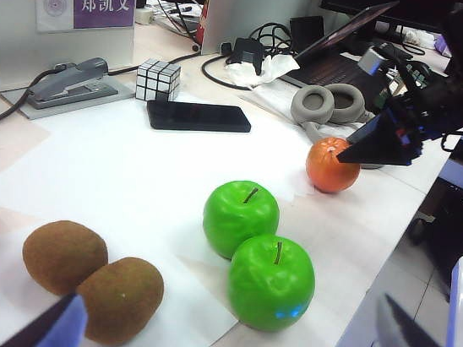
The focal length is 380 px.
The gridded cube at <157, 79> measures 7.2 centimetres across.
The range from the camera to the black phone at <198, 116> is 63.8 centimetres.
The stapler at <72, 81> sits 58.6 centimetres from the camera.
